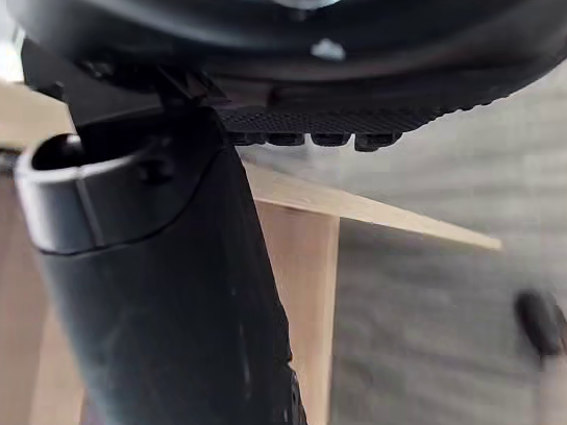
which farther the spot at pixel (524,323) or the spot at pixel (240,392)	The spot at pixel (524,323)
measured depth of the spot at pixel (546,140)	64.8 centimetres
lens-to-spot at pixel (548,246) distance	62.6 centimetres
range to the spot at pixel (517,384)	62.6 centimetres
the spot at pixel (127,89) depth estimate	5.3 centimetres
